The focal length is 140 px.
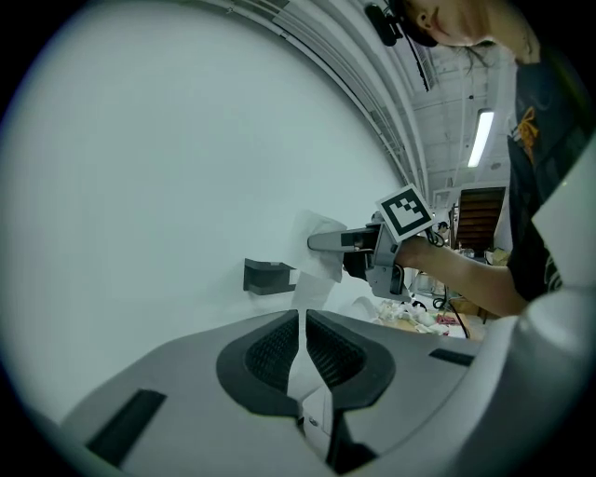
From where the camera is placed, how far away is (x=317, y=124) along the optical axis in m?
0.639

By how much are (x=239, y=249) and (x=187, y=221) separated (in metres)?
0.159

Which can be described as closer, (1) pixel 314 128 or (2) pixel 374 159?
(1) pixel 314 128

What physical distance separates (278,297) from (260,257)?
0.532ft

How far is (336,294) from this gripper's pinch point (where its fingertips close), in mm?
667

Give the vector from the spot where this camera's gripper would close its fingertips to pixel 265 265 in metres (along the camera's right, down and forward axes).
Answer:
(-0.094, 0.013, 0.241)

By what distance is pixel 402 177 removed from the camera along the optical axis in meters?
2.204

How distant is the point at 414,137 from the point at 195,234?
2173mm

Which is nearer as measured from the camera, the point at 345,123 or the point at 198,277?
the point at 198,277

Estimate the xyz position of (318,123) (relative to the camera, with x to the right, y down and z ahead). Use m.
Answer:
(0.102, -0.641, 0.645)

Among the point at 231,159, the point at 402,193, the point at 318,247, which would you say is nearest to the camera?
the point at 402,193

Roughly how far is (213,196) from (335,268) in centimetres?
35.5

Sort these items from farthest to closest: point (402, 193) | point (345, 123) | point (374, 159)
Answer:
1. point (374, 159)
2. point (345, 123)
3. point (402, 193)

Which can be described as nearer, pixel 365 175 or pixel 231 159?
pixel 231 159

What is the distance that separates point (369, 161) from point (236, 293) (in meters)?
1.411

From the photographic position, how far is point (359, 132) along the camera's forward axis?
104.0 centimetres

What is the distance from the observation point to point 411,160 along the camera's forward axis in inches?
60.63

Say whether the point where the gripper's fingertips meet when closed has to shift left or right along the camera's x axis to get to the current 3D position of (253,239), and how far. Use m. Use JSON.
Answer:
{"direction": "left", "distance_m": 0.148}

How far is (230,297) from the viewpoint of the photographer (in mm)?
364

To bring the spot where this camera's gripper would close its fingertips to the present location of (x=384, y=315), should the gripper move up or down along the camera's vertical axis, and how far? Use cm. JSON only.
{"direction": "down", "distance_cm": 56.8}

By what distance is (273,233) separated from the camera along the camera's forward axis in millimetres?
465

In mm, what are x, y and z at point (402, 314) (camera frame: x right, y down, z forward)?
(875, 638, 951)

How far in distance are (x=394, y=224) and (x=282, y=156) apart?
1.578ft

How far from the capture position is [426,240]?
16.5cm

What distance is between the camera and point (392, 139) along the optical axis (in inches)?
54.27

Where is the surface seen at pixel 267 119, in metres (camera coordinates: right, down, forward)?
(-0.123, -0.464, 0.441)

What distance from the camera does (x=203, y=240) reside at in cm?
32.2
